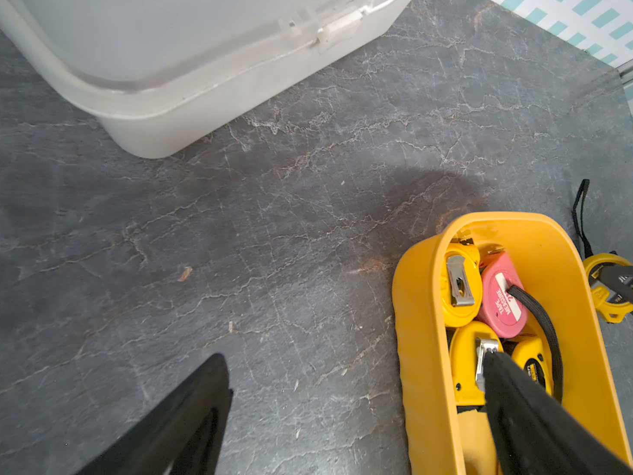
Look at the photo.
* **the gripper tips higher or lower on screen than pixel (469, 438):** Higher.
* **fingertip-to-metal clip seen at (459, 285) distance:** 0.147 m.
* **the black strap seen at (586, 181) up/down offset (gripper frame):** 0.059 m down.
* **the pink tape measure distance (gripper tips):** 0.195 m.
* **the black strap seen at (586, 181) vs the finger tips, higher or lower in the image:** Higher.
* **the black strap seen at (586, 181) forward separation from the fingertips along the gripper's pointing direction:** 0.307 m.
